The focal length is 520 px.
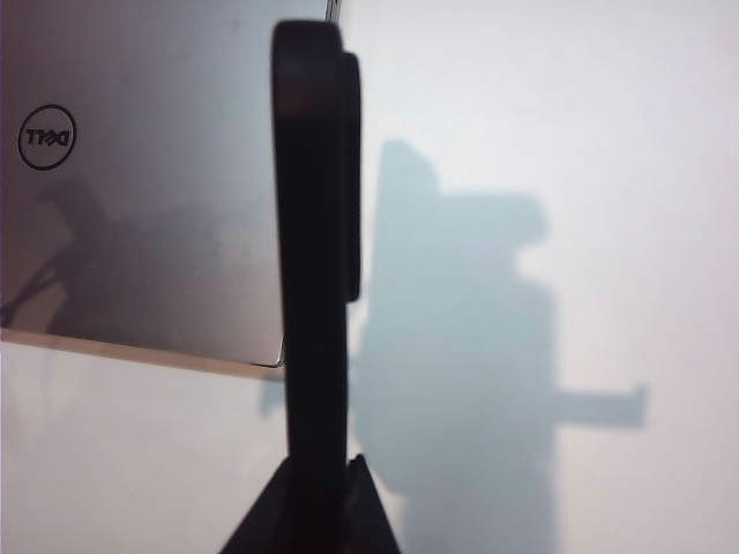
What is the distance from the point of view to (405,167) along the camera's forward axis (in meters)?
0.289

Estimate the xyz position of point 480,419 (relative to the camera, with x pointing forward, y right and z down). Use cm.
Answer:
(26.6, 5.3, 7.3)

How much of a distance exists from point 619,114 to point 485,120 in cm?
6.7

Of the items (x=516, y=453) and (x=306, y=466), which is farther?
(x=516, y=453)

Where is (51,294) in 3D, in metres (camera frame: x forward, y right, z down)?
(0.299, -0.184, 0.011)

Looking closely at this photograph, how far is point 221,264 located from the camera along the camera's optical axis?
0.922 ft

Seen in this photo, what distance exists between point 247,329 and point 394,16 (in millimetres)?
193

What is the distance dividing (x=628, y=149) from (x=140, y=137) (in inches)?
10.40

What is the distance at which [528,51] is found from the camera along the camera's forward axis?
283 mm

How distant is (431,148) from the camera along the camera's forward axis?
287mm

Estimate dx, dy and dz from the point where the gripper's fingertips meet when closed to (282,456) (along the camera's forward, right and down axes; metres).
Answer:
(0.187, -0.042, 0.060)

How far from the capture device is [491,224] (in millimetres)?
277

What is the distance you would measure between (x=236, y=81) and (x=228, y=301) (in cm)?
12.2

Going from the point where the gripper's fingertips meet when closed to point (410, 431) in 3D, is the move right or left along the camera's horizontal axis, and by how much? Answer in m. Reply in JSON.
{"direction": "right", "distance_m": 0.027}

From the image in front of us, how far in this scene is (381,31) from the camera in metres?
0.300

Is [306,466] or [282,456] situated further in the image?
[282,456]

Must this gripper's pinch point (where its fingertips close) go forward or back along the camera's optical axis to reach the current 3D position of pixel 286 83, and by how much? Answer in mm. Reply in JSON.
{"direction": "back", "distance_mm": 38}

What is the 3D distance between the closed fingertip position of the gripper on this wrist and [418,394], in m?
0.182

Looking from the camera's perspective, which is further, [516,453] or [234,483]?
[234,483]

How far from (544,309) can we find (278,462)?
0.162 meters

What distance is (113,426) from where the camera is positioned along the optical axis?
303 mm

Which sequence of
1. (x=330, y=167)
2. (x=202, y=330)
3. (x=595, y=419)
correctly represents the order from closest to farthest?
1. (x=330, y=167)
2. (x=595, y=419)
3. (x=202, y=330)

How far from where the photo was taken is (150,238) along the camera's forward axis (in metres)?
0.291

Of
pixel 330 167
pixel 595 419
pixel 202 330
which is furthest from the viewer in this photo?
pixel 202 330

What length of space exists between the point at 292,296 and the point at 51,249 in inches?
11.54

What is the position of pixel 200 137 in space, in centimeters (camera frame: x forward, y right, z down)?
(29.2, -9.8, -7.6)

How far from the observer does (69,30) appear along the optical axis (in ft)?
1.037
